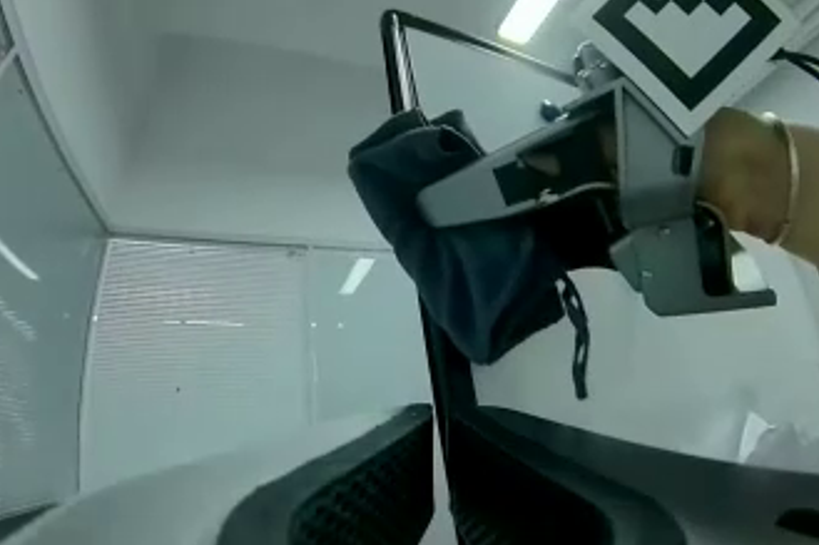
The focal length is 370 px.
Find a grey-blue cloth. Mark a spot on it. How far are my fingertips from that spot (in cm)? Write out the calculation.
Where the fingertips would meet: at (460, 401), depth ≈ 11.0 cm
Grey-blue cloth: at (494, 282), depth ≈ 17.2 cm
Ahead = object depth − fingertip depth = 17.2 − 11.0 = 6.2 cm
Right of the fingertips ≈ 2.0 cm
Down from the fingertips ≈ -2.9 cm
Total distance = √(ahead² + right² + down²) = √(6.2² + 2.0² + (-2.9)²) = 7.1 cm
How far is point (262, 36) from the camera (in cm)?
227.7
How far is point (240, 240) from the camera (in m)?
2.027
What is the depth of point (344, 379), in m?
1.906
